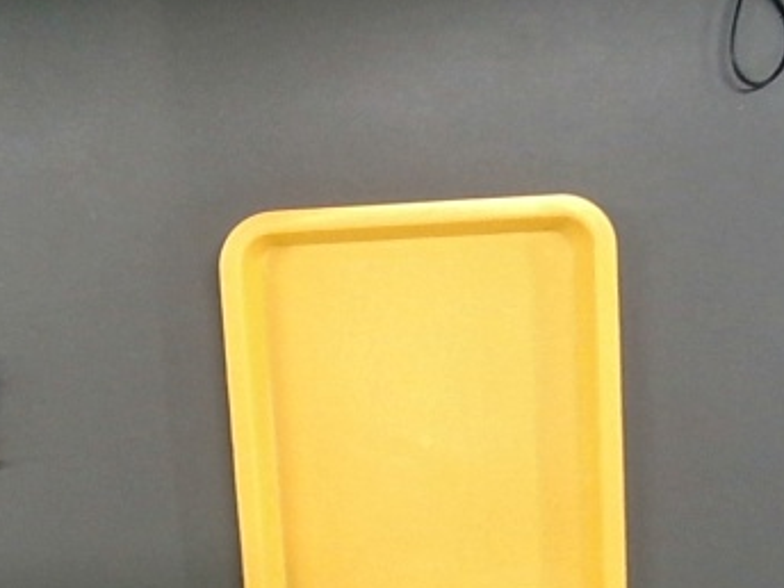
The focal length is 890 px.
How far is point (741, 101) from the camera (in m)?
0.601
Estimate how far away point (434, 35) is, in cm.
59.9
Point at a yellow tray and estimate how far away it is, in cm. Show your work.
Location: (427, 365)
Endpoints: (235, 452), (620, 430)
Size in the image = sqrt((620 - 235)^2 + (452 - 430)^2) = 386 px
True size: about 26.4 cm
Depth = focal length * true size / size in the image = 890 * 26.4 / 386 = 60.9 cm
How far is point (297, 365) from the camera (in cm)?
62.4
